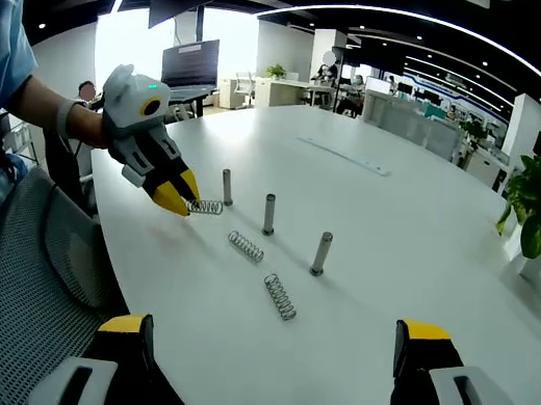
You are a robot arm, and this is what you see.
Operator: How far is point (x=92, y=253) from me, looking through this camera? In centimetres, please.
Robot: The camera is 23.7 cm from point (x=92, y=253).
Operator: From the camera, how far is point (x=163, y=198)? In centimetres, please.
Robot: 22.8 cm or so.
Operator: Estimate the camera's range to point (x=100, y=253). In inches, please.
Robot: Its depth is about 9.6 in.
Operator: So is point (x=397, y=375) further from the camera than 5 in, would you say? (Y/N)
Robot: N.
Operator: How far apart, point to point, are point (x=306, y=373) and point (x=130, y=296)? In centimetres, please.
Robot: 20.0 cm
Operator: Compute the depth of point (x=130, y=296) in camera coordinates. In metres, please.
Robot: 0.193 m or so.
